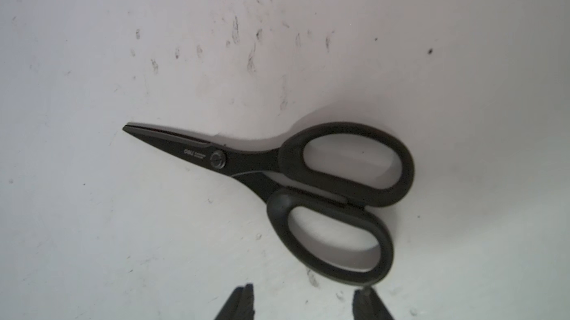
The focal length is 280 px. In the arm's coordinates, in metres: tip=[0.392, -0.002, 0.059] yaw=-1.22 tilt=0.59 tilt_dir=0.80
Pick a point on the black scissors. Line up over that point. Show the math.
Black scissors: at (246, 165)
Going straight down, the gripper lands at: (323, 259)
Offset right in the image: about -0.042 m
Offset up in the image: about 0.043 m
Image right, in the arm's axes = (cos(yaw), sin(yaw)) = (cos(-1.22), sin(-1.22)) = (0.344, -0.939)
Image up, in the arm's axes = (-sin(yaw), cos(yaw)) = (0.939, 0.344)
Move = offset right * image right + offset up * image up = -0.042 * (0.344, -0.939) + 0.043 * (0.939, 0.344) = (0.026, 0.054) m
New position = tip + move = (0.392, -0.002) + (0.026, 0.054) = (0.418, 0.052) m
Distance to move = sqrt(0.026^2 + 0.054^2) = 0.060 m
Lined up before moving (within 0.02 m)? 0.060 >= 0.02, so no
